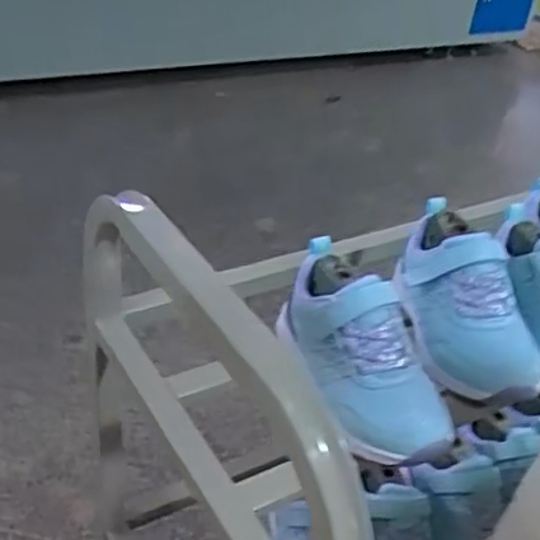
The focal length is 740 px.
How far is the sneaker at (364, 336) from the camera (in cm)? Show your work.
Edges: (310, 240), (444, 452)
True size parallel to the image plane ≈ 15.6 cm
Apparent size = √((444 − 310)² + (452 − 240)²) = 251 px
Distance from the camera = focal length × true size ÷ apparent size = 740 × 15.6 ÷ 251 = 46.0 cm
